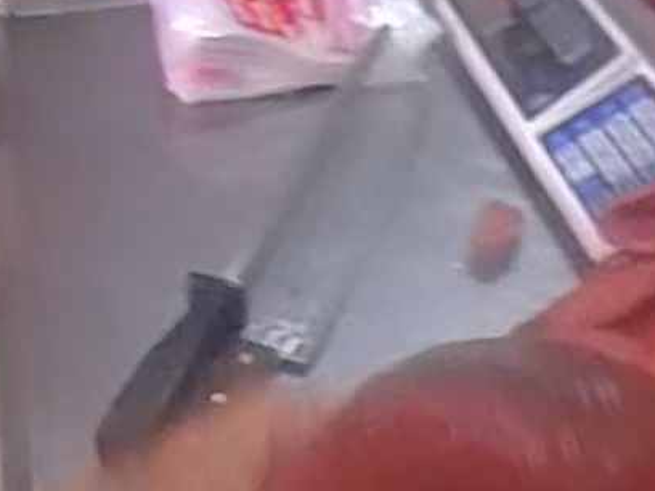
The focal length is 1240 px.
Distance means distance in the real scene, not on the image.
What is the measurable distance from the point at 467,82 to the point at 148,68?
0.260m

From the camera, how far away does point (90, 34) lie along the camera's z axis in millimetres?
958

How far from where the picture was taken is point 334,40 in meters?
0.875

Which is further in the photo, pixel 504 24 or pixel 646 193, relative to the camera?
pixel 504 24

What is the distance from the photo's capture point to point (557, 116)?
799 mm

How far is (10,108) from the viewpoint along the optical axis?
1045 mm

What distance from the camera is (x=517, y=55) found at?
884 mm

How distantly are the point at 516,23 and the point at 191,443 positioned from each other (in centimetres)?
64.0

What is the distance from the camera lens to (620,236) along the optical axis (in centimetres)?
70.3

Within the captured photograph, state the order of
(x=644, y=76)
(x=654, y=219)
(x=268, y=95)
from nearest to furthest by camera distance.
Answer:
(x=654, y=219) → (x=644, y=76) → (x=268, y=95)

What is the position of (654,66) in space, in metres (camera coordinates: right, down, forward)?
(0.211, -0.115, 0.786)

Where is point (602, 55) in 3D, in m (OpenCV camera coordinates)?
(0.179, -0.124, 0.794)

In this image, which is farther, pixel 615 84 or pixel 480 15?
pixel 480 15

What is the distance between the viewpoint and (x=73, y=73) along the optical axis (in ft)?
3.271

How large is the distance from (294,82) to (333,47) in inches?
1.48

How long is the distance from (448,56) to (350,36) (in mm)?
73

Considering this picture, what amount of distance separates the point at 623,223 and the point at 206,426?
448 millimetres

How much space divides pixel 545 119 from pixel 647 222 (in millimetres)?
136

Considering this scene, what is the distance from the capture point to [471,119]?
85.0 cm

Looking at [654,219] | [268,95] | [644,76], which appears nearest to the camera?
[654,219]

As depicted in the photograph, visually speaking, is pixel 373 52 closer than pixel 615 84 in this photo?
No

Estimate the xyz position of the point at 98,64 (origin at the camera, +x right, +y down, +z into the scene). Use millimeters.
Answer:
(-182, -144, 983)

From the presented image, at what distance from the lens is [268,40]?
0.849 m
